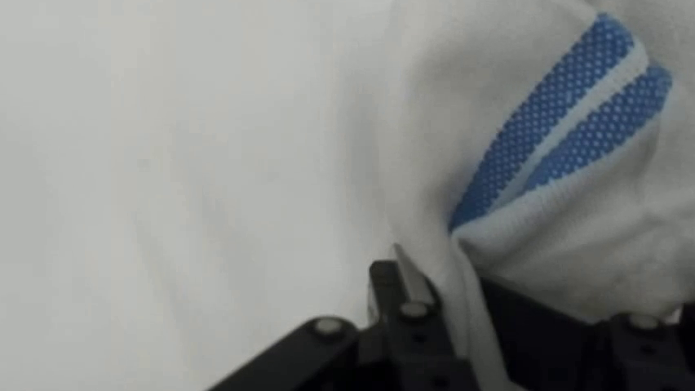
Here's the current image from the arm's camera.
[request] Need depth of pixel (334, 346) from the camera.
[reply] From the viewpoint of this photo, pixel (334, 346) is 113 mm away.
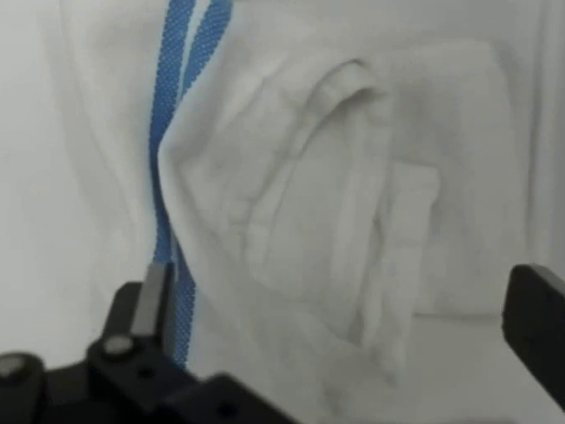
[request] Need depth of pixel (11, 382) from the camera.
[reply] From the viewpoint of this photo, pixel (11, 382) is 98 mm away.
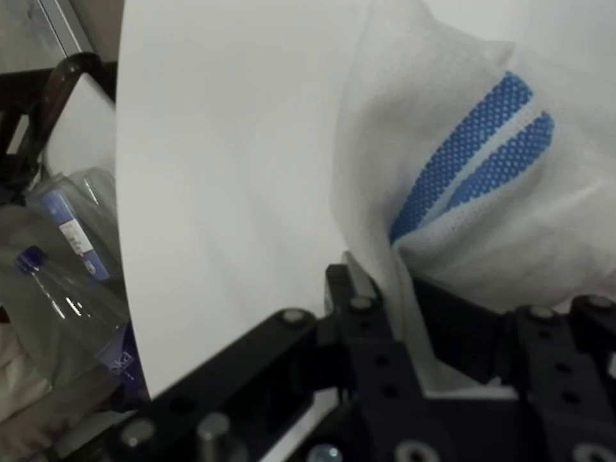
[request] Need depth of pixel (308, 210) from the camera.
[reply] From the viewpoint of this photo, pixel (308, 210) is 244 mm away.
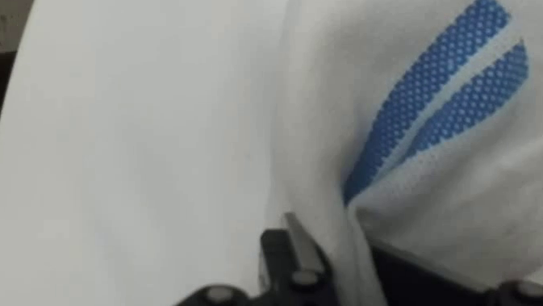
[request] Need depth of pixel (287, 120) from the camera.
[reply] From the viewpoint of this photo, pixel (287, 120) is 158 mm away.
